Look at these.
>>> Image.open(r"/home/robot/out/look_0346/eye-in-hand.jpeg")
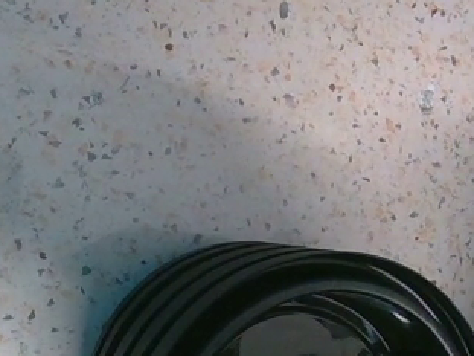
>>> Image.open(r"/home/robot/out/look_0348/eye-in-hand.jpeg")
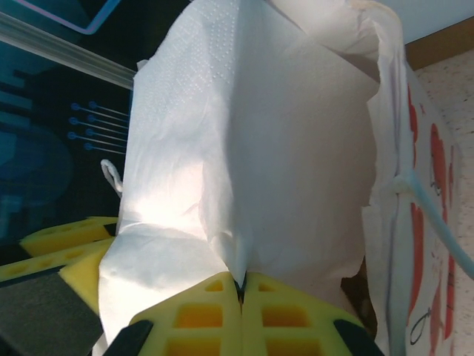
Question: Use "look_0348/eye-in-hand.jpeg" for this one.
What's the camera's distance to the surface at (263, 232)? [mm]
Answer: 102 millimetres.

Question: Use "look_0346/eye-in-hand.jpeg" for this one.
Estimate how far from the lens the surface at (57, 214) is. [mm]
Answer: 163 millimetres.

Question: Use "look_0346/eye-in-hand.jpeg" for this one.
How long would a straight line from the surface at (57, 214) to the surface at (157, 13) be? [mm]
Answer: 66 millimetres.

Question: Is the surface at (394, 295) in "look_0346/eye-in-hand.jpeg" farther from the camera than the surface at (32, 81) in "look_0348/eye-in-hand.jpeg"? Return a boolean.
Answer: False

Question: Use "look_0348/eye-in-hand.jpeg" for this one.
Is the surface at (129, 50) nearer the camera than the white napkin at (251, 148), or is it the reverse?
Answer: The white napkin at (251, 148).

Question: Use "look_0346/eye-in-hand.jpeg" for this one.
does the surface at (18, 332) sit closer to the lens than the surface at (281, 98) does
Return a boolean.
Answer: True

